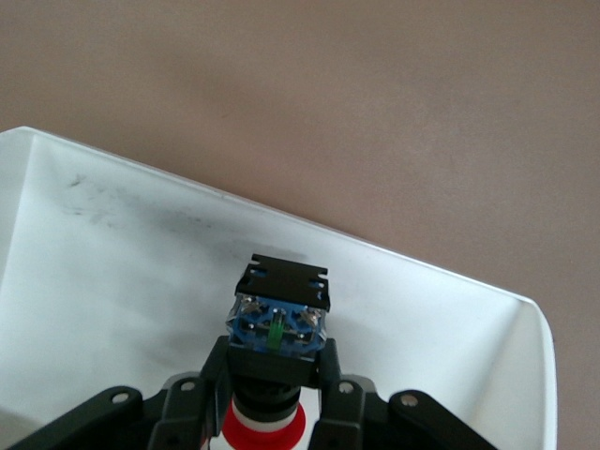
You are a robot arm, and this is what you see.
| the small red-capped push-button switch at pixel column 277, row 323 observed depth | 5.3 in |
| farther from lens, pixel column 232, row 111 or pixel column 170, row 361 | pixel column 232, row 111 |
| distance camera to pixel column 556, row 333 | 12.4 in |
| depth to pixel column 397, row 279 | 7.4 in |
